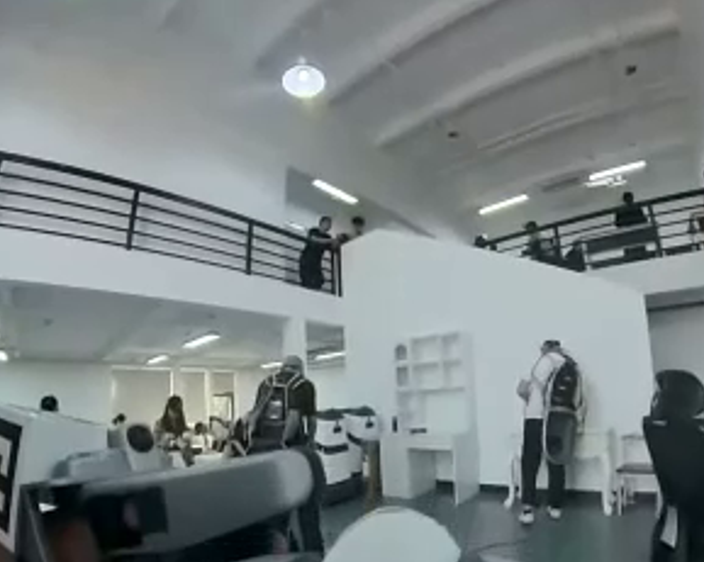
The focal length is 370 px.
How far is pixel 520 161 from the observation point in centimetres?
749.6

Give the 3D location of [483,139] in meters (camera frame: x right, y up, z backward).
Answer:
(2.523, 2.898, -7.083)

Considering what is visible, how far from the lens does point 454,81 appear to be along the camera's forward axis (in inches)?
236.73

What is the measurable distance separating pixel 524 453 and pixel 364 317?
119.68 inches

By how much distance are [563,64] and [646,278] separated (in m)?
3.65

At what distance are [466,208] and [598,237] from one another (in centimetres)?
434.4

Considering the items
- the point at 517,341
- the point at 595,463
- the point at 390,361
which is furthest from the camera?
the point at 390,361

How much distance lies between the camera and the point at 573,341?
3341mm

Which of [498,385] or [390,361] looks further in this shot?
[390,361]

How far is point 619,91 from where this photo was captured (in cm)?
533.4

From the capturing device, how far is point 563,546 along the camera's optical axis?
1818mm

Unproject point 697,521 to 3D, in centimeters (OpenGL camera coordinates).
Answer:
(126.1, -80.0, -78.3)

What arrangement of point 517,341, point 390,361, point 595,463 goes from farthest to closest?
point 390,361, point 517,341, point 595,463

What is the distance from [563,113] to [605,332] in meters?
4.81

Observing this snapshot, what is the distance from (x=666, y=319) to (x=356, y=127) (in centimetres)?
634.3

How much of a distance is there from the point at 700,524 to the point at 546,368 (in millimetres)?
2333

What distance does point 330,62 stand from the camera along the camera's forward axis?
5772mm

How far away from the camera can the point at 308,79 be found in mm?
4572

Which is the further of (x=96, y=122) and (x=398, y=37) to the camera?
(x=398, y=37)

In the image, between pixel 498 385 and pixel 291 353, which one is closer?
pixel 498 385

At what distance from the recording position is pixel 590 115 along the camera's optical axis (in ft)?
19.18

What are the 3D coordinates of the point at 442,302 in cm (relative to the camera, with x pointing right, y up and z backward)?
(111.0, -24.8, -446.1)

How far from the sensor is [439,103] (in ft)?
21.03
